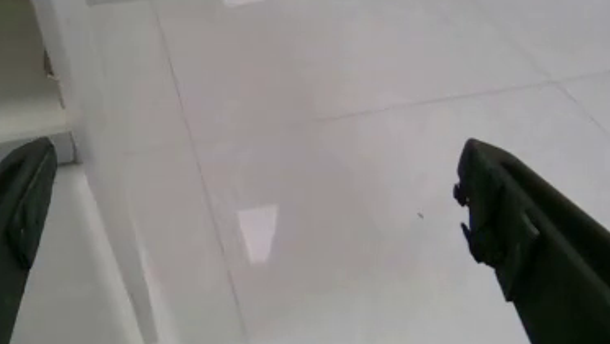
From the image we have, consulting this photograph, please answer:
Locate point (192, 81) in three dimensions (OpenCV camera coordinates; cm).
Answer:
(-23.6, -18.7, 106.4)

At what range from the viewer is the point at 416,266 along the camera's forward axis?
0.88m

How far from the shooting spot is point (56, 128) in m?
0.80

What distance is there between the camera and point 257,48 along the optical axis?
3.780 ft

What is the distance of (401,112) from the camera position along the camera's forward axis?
42.87 inches

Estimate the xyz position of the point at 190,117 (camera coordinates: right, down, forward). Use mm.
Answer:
(-226, -106, 1004)

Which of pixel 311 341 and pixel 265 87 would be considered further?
pixel 265 87

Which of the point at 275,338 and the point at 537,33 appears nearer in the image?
the point at 275,338

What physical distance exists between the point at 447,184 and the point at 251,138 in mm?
359

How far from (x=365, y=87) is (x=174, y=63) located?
0.40m

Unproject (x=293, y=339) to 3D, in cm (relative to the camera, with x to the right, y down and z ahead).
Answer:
(-2.1, 24.2, 76.8)

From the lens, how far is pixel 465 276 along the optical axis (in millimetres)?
879

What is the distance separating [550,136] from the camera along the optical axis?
1.11 meters

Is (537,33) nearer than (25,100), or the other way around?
(25,100)

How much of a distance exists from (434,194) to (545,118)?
0.34 metres

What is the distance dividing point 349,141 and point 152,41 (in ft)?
1.59

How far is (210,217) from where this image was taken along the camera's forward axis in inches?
34.33

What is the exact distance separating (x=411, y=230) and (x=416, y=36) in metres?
0.52

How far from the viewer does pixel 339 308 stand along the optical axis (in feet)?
2.66

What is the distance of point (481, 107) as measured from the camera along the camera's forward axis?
1128 mm

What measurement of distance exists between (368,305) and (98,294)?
40.8 cm
